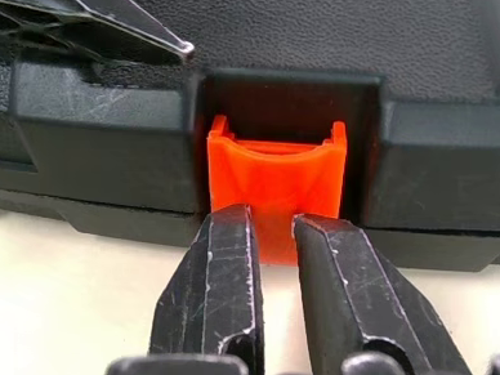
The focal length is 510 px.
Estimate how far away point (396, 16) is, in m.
0.103
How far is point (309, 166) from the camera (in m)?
0.098
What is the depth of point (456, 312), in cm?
12.9
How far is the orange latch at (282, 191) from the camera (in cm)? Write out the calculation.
Physical size ≈ 2.7 cm
Opposite edges: (209, 188), (343, 194)
Apparent size = √((343 - 209)² + (194 - 188)²) = 134 px
Distance = focal length × physical size / apparent size = 510 × 2.7 / 134 = 10.3 cm
